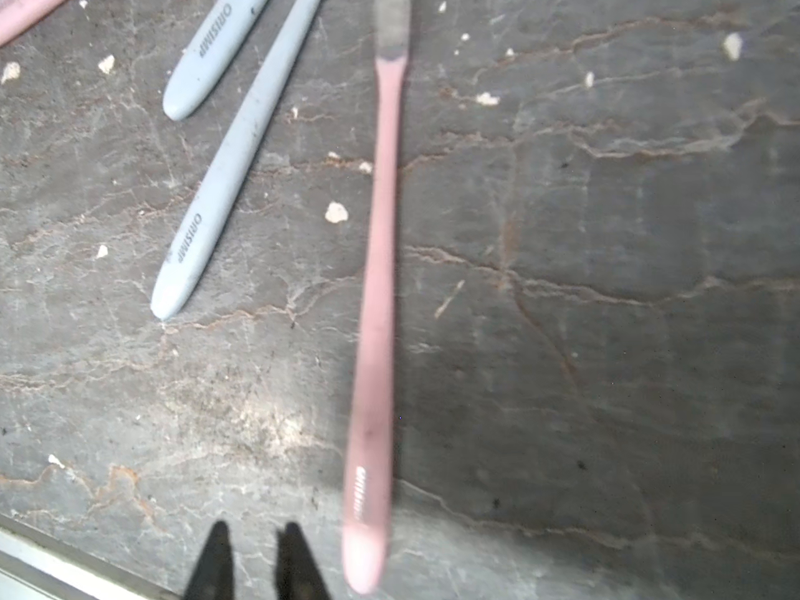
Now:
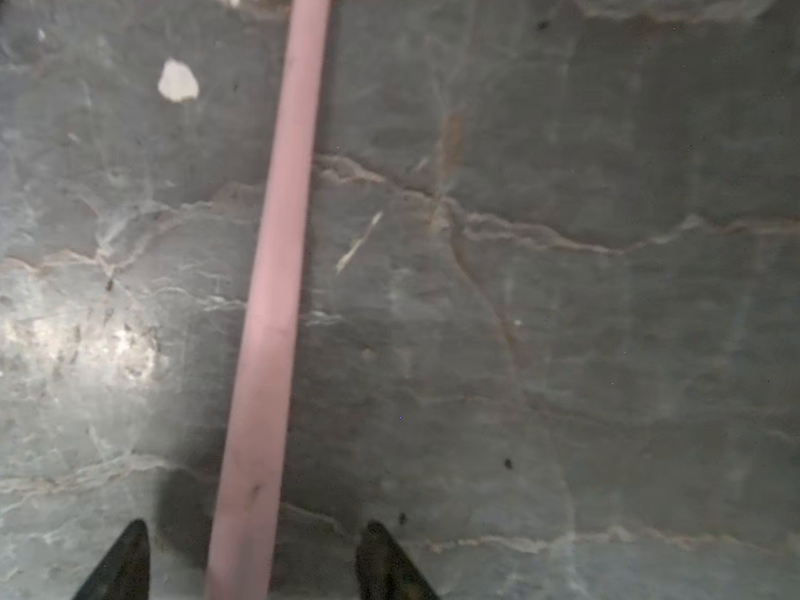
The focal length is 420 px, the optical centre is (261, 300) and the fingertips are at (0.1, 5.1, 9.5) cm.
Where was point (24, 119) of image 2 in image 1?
[254, 236]
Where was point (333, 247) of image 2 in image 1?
[432, 302]
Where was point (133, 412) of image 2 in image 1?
[302, 406]
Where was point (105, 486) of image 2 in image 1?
[282, 456]
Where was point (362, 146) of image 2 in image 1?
[448, 241]
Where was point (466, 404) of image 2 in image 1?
[540, 414]
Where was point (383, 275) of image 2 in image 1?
[468, 320]
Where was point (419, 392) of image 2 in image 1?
[501, 403]
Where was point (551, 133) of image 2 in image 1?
[581, 228]
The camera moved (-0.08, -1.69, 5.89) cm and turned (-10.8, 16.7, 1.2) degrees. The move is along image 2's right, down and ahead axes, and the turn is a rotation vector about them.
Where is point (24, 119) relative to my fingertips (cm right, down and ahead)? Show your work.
Match in image 1: (254, 236)
Lens distortion: small
Without the rotation = (254, 236) rotated by (10.8, -16.7, -1.2) degrees = (121, 147)
Parallax in x = 121 - 24 = 97 px
Pixels from centre = 121 - 261 = -140 px
Depth = (focal length · move right - pixels from centre · move ahead) / parallax = (420 · (-0.08) - (-140) · 5.89) / 97 = (-33.6 - (-824.6)) / 97 = 791 / 97 = 8.2 cm
Right of the camera ≈ -4.6 cm
Down from the camera ≈ -3.3 cm
From the fingertips = (right, down, depth) - fingertips = (-4.6, -3.3, 8.2) - (0.1, 5.1, 9.5) = (-4.7, -8.4, -1.3) cm
Would the fingertips close on that exact spot? no
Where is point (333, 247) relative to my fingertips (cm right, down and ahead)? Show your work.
Match in image 1: (432, 302)
Lens distortion: small
Without the rotation = (432, 302) rotated by (10.8, -16.7, -1.2) degrees = (302, 222)
Parallax in x = 302 - 333 = -31 px
Pixels from centre = 302 - 261 = 41 px
Depth = (focal length · move right - pixels from centre · move ahead) / parallax = (420 · (-0.08) - 41 · 5.89) / (-31) = (-33.6 - 241.49) / (-31) = -275.09 / (-31) = 8.9 cm
Right of the camera = (x - centre x) · depth / focal length = (333 - 261) · 8.9 / 420 = 1.5 cm
Down from the camera = (y - centre y) · depth / focal length = (247 - 300) · 8.9 / 420 = -1.1 cm
From the fingertips = (right, down, depth) - fingertips = (1.5, -1.1, 8.9) - (0.1, 5.1, 9.5) = (1.4, -6.2, -0.6) cm
Would the fingertips close on that exact spot? no
